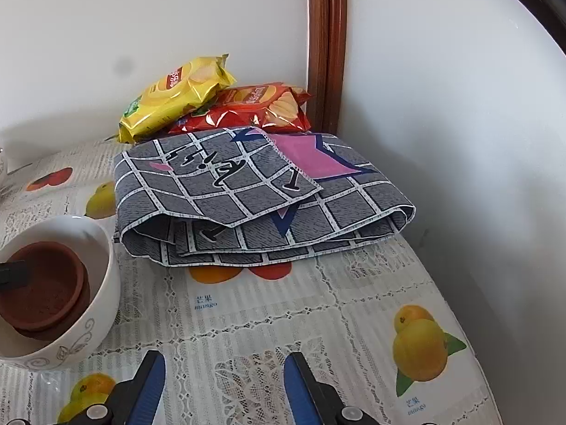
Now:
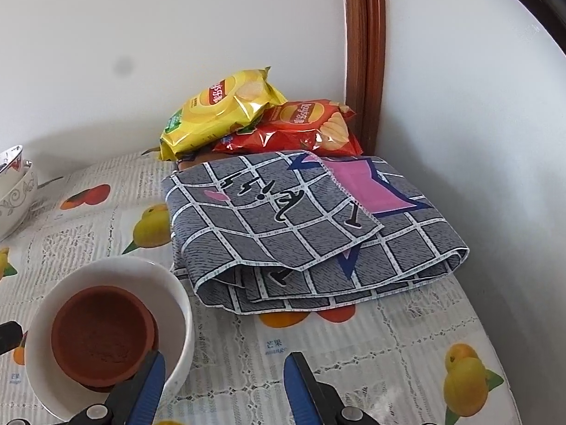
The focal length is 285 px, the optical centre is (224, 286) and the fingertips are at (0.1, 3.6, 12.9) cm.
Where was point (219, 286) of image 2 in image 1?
[150, 241]
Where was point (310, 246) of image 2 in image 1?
[244, 206]
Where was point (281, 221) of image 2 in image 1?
[219, 186]
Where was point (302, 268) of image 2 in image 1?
[233, 225]
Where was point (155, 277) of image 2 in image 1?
[89, 232]
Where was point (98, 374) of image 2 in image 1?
[31, 321]
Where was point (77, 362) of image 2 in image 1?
[15, 311]
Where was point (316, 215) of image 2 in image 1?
[254, 181]
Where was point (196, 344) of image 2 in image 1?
[127, 297]
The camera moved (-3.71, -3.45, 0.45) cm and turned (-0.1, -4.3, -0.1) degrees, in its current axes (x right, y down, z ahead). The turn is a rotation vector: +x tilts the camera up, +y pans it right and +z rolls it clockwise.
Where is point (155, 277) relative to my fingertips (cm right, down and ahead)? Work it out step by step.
Same point in image 1: (89, 232)
Lens distortion: too large to triangulate
Depth by eye: about 19.2 cm
Right of the camera: about -4.8 cm
Down from the camera: about -0.6 cm
From the fingertips = (right, down, depth) - fingertips = (-4.8, -0.6, 19.2) - (0.1, 3.6, 12.9) = (-4.9, -4.2, 6.3) cm
Between the fingers? no
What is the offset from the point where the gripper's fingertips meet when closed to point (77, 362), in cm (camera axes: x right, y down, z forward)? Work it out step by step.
Same point in image 1: (15, 311)
Lens distortion: too large to triangulate
Depth by eye: about 16.5 cm
Right of the camera: about -9.7 cm
Down from the camera: about 5.0 cm
From the fingertips = (right, down, depth) - fingertips = (-9.7, 5.0, 16.5) - (0.1, 3.6, 12.9) = (-9.8, 1.4, 3.6) cm
Between the fingers? no
